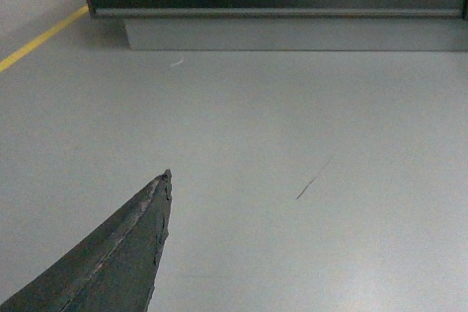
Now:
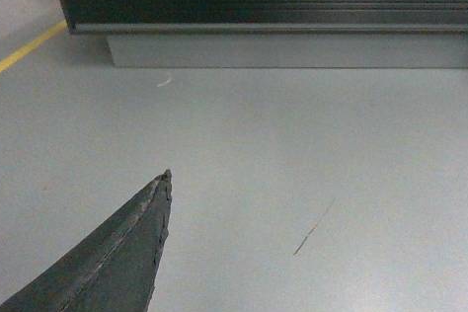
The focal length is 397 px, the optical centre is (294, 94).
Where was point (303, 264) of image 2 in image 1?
[303, 209]
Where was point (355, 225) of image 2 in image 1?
[349, 179]
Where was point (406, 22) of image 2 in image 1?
[399, 7]
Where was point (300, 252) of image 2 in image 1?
[300, 200]
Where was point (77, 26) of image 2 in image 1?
[97, 10]
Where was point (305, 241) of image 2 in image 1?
[305, 191]
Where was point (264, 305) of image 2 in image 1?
[269, 239]
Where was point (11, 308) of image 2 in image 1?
on the gripper
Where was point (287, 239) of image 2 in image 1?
[289, 190]
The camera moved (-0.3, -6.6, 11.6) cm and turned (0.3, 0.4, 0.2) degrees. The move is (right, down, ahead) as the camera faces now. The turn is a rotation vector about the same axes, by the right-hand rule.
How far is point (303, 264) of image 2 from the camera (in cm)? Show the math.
In image 1: (303, 209)
Lens distortion: small
Corrected for the turn = (303, 209) rotated by (-0.3, -0.4, -0.2) degrees = (301, 211)
Disparity in y = 211 - 264 = -53 px
Pixels from centre = 211 - 94 = 117 px
Depth = (focal length * move down - pixels from centre * move ahead) / disparity = (397 * (-6.6) - 117 * 11.6) / (-53) = (-2620.2 - 1357.2) / (-53) = -3977.4 / (-53) = 75.0 cm
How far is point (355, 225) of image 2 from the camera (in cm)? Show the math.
In image 1: (349, 179)
Lens distortion: small
Corrected for the turn = (349, 179) rotated by (-0.3, -0.4, -0.2) degrees = (347, 181)
Disparity in y = 181 - 225 = -44 px
Pixels from centre = 181 - 94 = 87 px
Depth = (focal length * move down - pixels from centre * move ahead) / disparity = (397 * (-6.6) - 87 * 11.6) / (-44) = (-2620.2 - 1009.2) / (-44) = -3629.4 / (-44) = 82.5 cm
